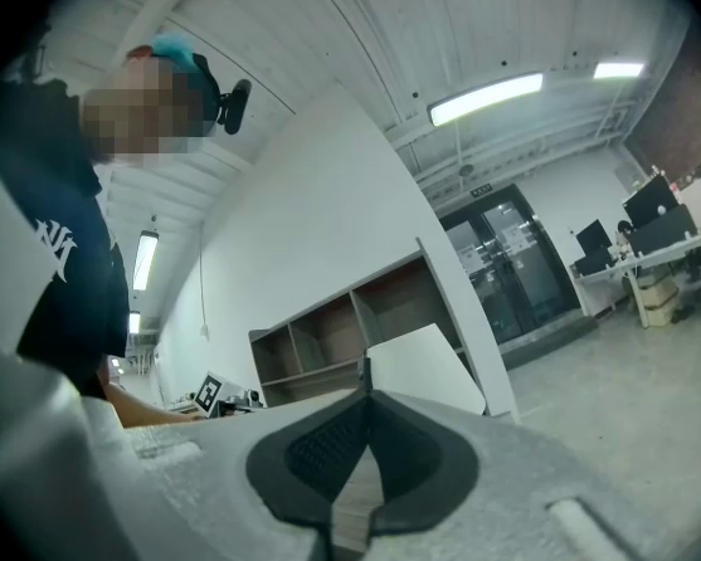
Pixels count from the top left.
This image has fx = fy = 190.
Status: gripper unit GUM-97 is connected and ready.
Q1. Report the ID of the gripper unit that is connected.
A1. GUM-97

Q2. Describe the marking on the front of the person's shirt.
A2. It has a white, stylized letter-like design on dark fabric.

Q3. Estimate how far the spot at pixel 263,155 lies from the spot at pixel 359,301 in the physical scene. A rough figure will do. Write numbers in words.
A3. One thousand five hundred thirty-one millimetres.

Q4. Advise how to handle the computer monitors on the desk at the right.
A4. Hold them by the frame or stand with both hands and avoid pressing on the screens.

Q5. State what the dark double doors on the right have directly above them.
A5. A small dark sign is mounted above the double doors.

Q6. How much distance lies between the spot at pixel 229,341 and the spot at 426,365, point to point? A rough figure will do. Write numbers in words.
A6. One thousand three hundred seventy-nine millimetres.

